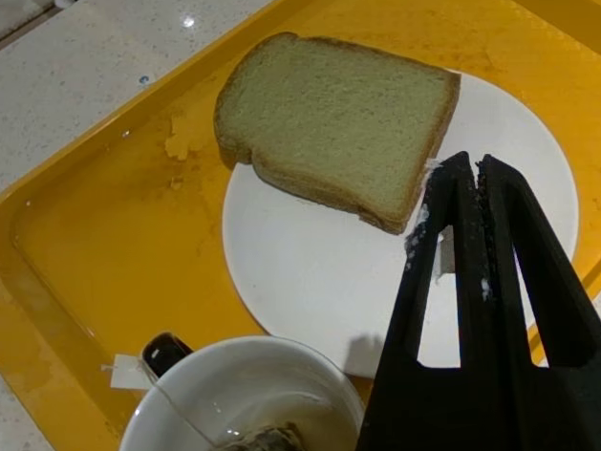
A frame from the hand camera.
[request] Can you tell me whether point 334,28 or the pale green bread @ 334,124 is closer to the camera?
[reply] pale green bread @ 334,124
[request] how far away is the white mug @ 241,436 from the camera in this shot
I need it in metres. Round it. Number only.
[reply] 0.30
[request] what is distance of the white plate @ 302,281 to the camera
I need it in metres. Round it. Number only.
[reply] 0.35
